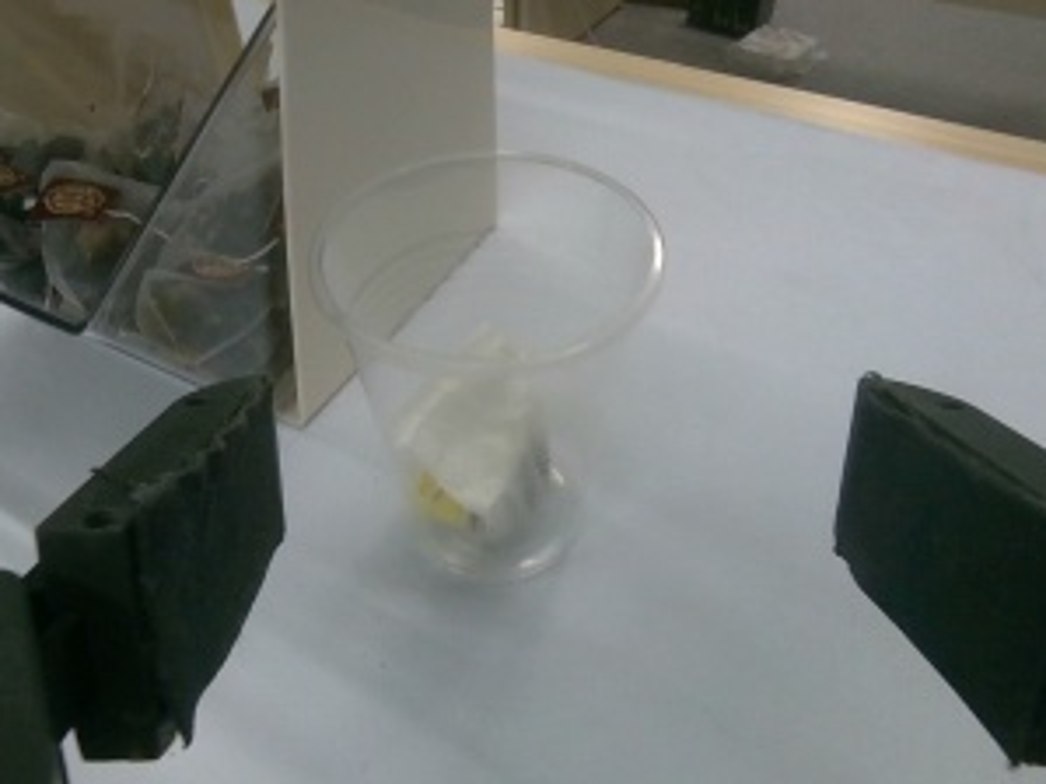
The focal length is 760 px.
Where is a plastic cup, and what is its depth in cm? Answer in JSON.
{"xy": [491, 250], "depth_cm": 18.6}
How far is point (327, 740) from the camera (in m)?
0.175
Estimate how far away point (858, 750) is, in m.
0.171
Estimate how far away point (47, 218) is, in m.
0.205
